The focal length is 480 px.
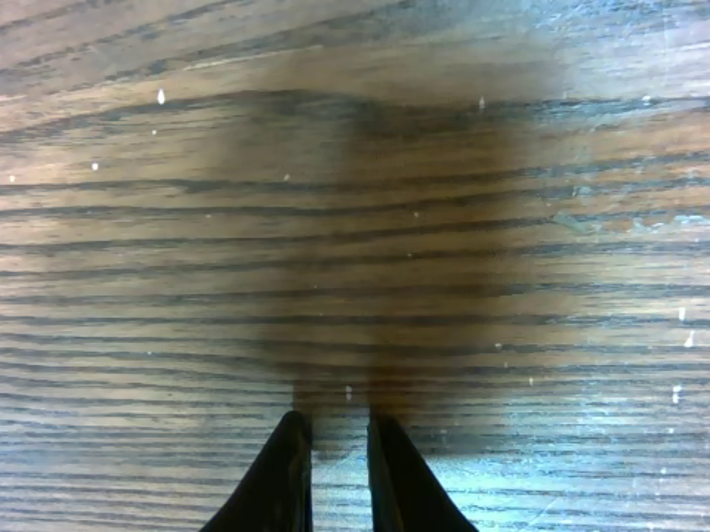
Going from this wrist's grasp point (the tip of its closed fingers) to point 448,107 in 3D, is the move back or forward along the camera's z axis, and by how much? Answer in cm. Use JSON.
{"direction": "back", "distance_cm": 1.8}

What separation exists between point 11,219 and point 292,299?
0.061 m

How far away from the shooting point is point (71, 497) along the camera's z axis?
0.385ft

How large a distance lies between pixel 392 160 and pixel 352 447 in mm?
59

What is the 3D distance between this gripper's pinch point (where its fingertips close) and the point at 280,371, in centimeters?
2.0

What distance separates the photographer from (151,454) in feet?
0.357

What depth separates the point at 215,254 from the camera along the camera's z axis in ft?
0.300

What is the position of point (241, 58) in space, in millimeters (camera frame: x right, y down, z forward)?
(-19, -35, 80)

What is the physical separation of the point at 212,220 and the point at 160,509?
7.3 centimetres

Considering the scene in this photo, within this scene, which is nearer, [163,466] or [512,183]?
[512,183]

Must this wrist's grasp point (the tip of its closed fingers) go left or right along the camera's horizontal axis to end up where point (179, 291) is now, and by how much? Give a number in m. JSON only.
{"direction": "left", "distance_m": 0.034}

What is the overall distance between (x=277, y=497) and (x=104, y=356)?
61 mm

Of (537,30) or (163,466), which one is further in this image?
(163,466)

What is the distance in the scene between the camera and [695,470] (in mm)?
88

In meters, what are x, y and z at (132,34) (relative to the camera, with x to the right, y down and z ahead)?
(-0.038, -0.040, 0.082)

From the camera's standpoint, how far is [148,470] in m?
0.110

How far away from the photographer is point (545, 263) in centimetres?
8.2

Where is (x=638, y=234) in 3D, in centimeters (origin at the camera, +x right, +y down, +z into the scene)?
(4.6, -0.5, 7.8)

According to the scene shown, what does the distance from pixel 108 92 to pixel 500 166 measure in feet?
0.231

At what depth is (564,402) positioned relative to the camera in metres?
0.089

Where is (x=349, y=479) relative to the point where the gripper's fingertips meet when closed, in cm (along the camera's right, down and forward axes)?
(-0.1, 1.1, 0.7)

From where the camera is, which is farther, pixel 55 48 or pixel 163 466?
pixel 163 466

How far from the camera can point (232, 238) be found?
0.295 feet

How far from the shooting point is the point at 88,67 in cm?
8.5
